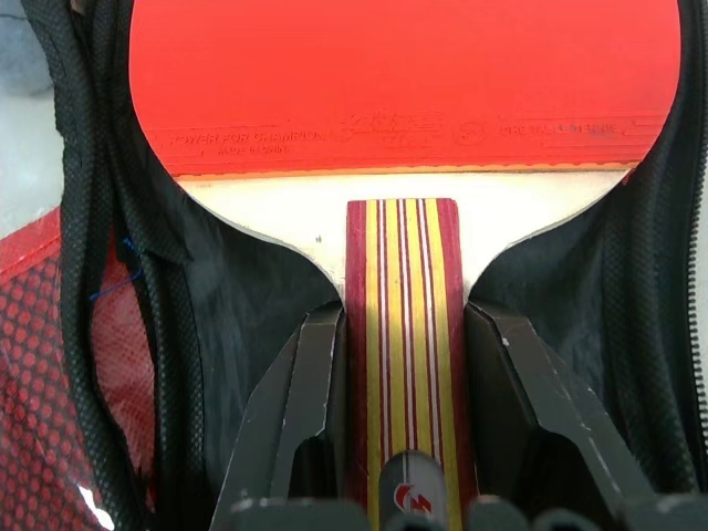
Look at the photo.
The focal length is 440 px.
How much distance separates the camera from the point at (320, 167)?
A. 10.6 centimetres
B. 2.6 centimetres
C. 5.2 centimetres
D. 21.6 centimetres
A

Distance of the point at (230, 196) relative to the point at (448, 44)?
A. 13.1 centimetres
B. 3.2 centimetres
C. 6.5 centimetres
C

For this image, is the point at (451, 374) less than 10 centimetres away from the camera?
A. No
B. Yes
B

